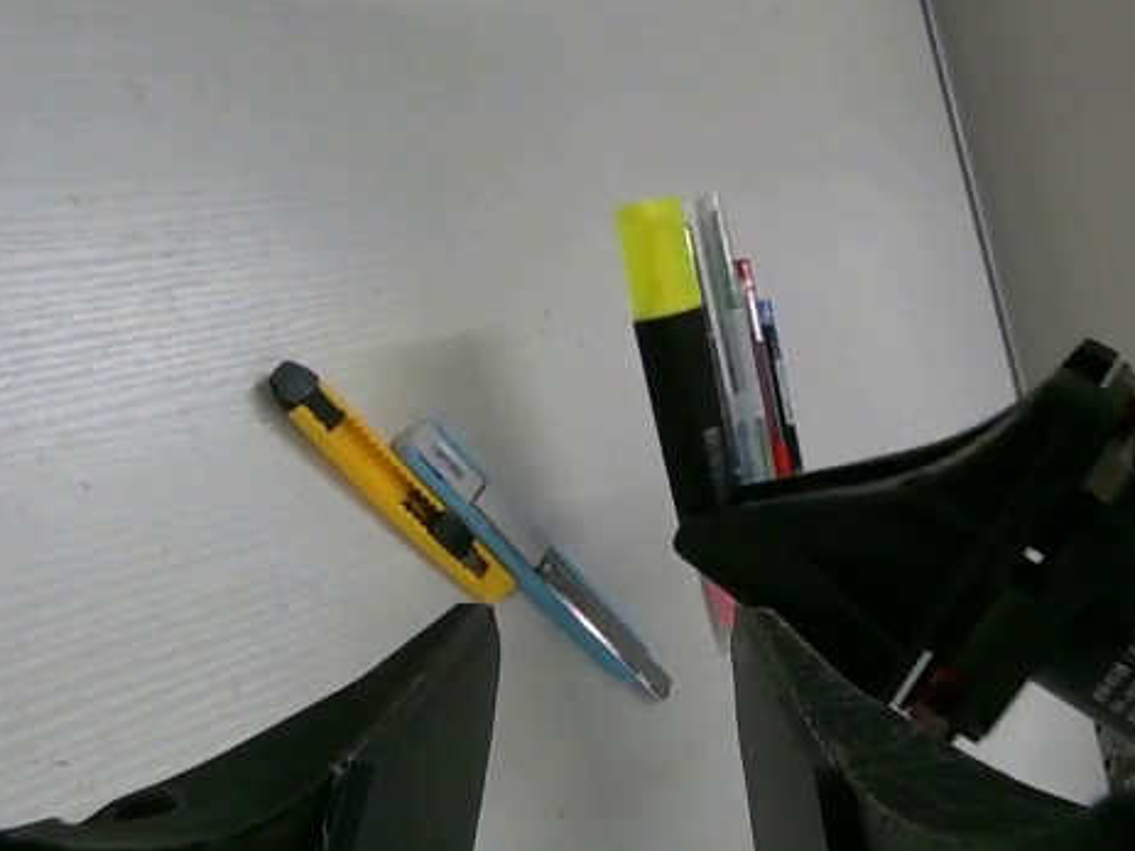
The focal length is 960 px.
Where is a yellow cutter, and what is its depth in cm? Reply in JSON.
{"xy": [312, 405], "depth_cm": 27.3}
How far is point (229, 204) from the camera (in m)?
0.272
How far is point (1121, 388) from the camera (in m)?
0.227
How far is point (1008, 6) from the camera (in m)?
0.636
